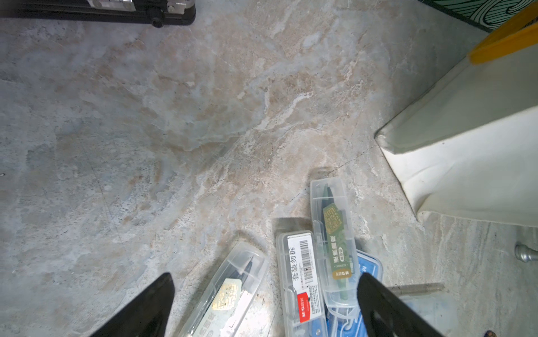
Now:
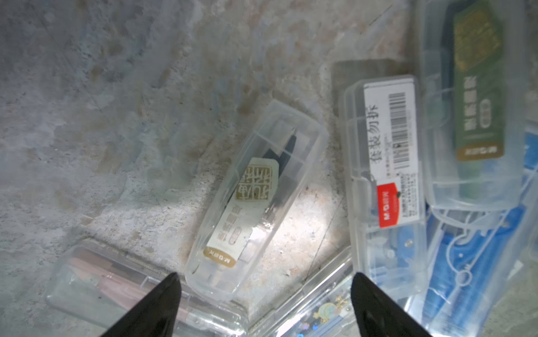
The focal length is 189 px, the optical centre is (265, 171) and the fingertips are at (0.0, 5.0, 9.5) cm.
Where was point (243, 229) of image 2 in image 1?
[214, 332]
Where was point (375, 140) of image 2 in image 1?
[294, 266]
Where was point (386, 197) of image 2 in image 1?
[302, 301]
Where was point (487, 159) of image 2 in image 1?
[346, 277]
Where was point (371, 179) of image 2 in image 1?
[294, 290]
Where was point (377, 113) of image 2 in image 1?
[294, 252]
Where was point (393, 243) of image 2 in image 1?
[309, 333]
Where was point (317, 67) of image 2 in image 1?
[264, 220]
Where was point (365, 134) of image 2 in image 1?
[289, 263]
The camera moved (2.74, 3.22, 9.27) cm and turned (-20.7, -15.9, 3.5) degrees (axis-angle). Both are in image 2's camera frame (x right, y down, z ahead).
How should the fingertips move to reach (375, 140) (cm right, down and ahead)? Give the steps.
Match in image 1: (294, 266)
Lens distortion: small, but non-square pixels can throw off triangulation
Depth by eye ≈ 10.6 cm
Right of the camera = (x − centre x) × depth ÷ focal length = (375 − 265) × 10.6 ÷ 189 = 6.2 cm
Down from the camera = (y − centre y) × depth ÷ focal length = (140 − 171) × 10.6 ÷ 189 = -1.7 cm
Offset = (right, down, depth) − fingertips = (6.2, -1.7, 10.6) − (0.0, 5.0, 9.5) = (6.2, -6.7, 1.1) cm
Between the fingers? no
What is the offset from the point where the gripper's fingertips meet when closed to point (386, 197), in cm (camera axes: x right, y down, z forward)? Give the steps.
Match in image 1: (302, 301)
Lens distortion: small
With the camera's turn undone = (302, 301) rotated by (20.7, 15.9, -3.5) degrees = (356, 221)
Disparity in x = 356 − 386 = -30 px
Pixels from centre = 356 − 265 = 91 px
Depth = (focal length × move right − pixels from centre × move ahead) ÷ disparity = (189 × 2.74 − 91 × 9.27) ÷ (-30) = (517.86 − 843.57) ÷ (-30) = -325.71 ÷ (-30) = 10.9 cm
Right of the camera = (x − centre x) × depth ÷ focal length = (386 − 265) × 10.9 ÷ 189 = 7.0 cm
Down from the camera = (y − centre y) × depth ÷ focal length = (197 − 171) × 10.9 ÷ 189 = 1.5 cm
Offset = (right, down, depth) − fingertips = (7.0, 1.5, 10.9) − (0.0, 5.0, 9.5) = (7.0, -3.5, 1.4) cm
Between the fingers? no
